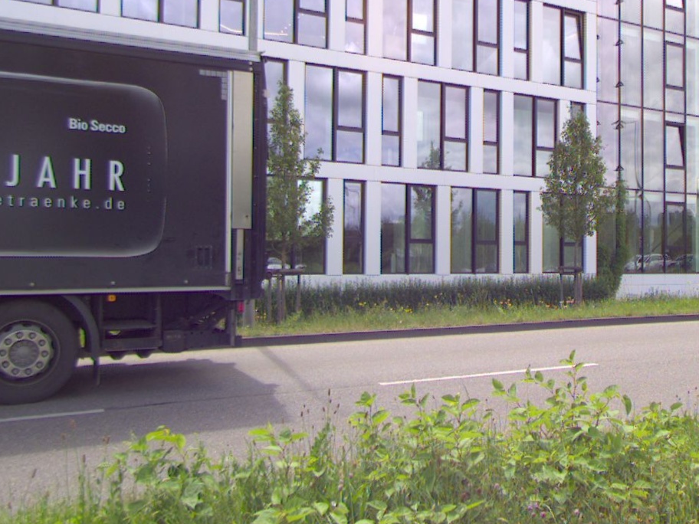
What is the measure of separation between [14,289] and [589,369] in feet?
19.6

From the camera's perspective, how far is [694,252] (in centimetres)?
3342

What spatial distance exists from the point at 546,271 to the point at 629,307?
13468 mm

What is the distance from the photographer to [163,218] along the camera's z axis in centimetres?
788

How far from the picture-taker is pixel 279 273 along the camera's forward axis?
27.5ft

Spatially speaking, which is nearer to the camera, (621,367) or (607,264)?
(621,367)

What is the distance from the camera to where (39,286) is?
750cm

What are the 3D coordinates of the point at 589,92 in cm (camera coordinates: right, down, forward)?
(953, -649, 2880)

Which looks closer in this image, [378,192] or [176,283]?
[176,283]

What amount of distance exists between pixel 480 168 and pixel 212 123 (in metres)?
19.9

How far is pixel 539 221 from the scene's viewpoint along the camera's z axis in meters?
28.0

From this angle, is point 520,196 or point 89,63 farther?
point 520,196

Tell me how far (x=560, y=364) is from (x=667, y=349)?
2.05 metres

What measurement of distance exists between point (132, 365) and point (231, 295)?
4.53 feet

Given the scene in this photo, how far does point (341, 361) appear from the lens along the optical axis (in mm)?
9274

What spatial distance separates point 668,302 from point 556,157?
8.92m

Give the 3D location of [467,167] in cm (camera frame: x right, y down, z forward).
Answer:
(424, -325, 2662)

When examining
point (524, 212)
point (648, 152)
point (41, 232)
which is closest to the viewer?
point (41, 232)

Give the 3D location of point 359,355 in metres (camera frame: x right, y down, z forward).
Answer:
(0.16, 1.13, 9.65)

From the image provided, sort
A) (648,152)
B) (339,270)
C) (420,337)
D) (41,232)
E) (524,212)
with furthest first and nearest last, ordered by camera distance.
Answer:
(648,152) → (524,212) → (339,270) → (420,337) → (41,232)

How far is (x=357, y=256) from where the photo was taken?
25213 millimetres

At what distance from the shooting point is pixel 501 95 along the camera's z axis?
27.2 m

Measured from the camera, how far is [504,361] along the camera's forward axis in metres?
9.04
